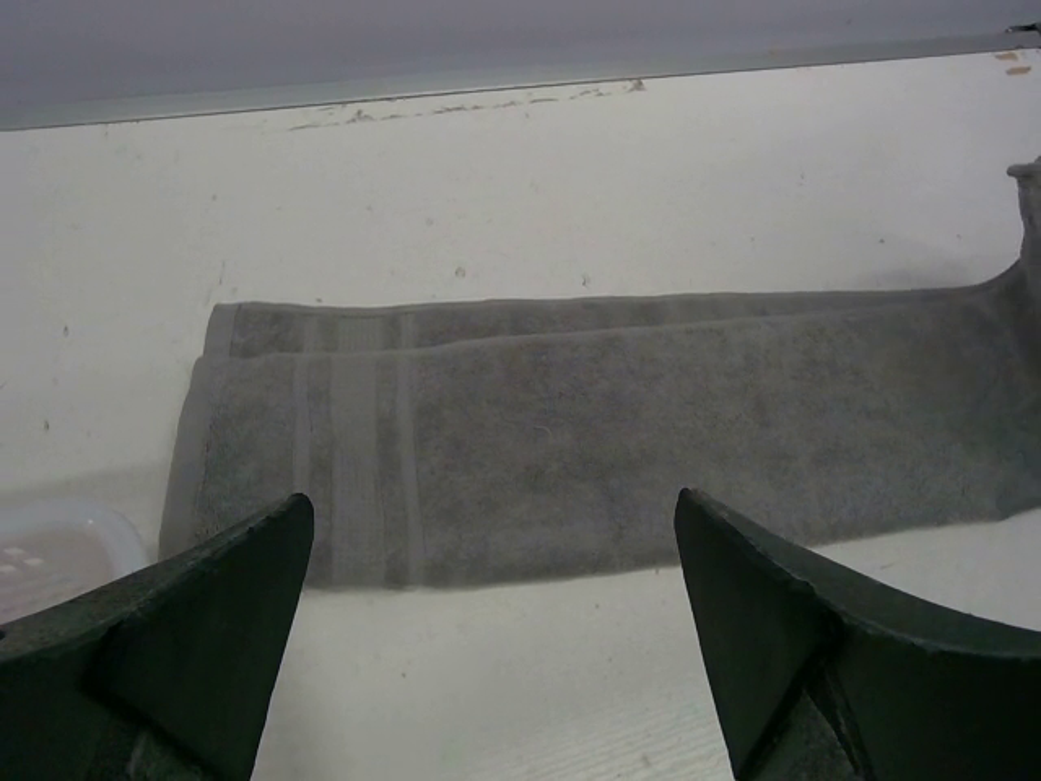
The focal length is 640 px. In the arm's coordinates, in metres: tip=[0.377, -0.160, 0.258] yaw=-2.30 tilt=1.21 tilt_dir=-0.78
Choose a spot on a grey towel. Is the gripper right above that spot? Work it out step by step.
Grey towel: at (467, 456)
Where the gripper would land: (461, 585)
Error right in the image ≈ 0.001 m
Error up in the image ≈ 0.079 m
Image right, in the arm's axes = (cos(yaw), sin(yaw)) = (cos(-2.30), sin(-2.30)) = (-0.666, -0.746)
Image up, in the arm's axes = (-sin(yaw), cos(yaw)) = (0.746, -0.666)
Move = error right × image right + error up × image up = 0.001 × (-0.666, -0.746) + 0.079 × (0.746, -0.666) = (0.058, -0.053) m
Goal = tip + move = (0.377, -0.160) + (0.058, -0.053) = (0.435, -0.213) m
Length of the move = √(0.058² + (-0.053)²) = 0.079 m
Lined up (within 0.02 m)? 0.079 ≥ 0.02, so no
